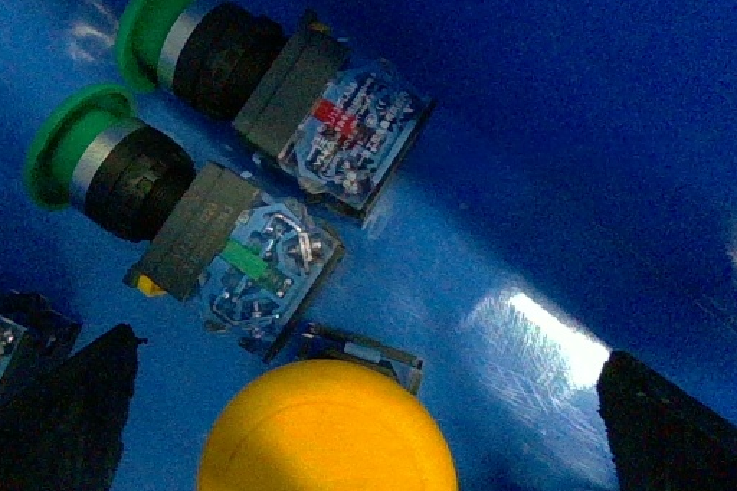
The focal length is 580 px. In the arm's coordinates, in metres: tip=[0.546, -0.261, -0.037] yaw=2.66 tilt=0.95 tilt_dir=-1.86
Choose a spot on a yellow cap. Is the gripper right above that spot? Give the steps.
Yellow cap: pixel (330, 464)
Where the gripper would land: (396, 388)
Gap right in the image ≈ -0.003 m
Gap up in the image ≈ -0.018 m
Image right, in the arm's axes = (cos(yaw), sin(yaw)) = (cos(2.66), sin(2.66)) = (-0.886, 0.463)
Image up, in the arm's axes = (-sin(yaw), cos(yaw)) = (-0.463, -0.886)
Move = gap right · image right + gap up · image up = -0.003 · (-0.886, 0.463) + (-0.018) · (-0.463, -0.886) = (0.011, 0.015) m
Goal = tip + move = (0.546, -0.261) + (0.011, 0.015) = (0.557, -0.246) m
Distance to move = √(0.011² + 0.015²) = 0.019 m
Lined up (within 0.02 m)? 0.019 < 0.02, so yes
